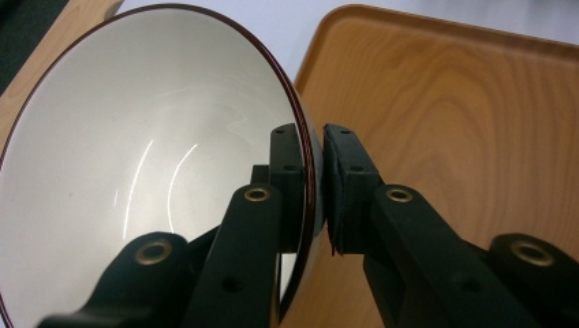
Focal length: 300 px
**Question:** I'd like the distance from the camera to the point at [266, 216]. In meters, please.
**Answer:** Close to 0.067 meters.

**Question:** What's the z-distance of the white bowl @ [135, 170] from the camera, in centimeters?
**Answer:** It's 14.7 centimeters away.

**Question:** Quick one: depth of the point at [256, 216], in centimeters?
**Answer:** Approximately 6.7 centimeters.

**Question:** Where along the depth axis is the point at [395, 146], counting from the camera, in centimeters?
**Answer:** Roughly 24.5 centimeters from the viewpoint.

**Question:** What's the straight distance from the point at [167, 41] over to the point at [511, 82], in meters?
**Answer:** Roughly 0.274 meters in a straight line.

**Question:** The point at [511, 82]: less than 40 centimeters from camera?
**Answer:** yes

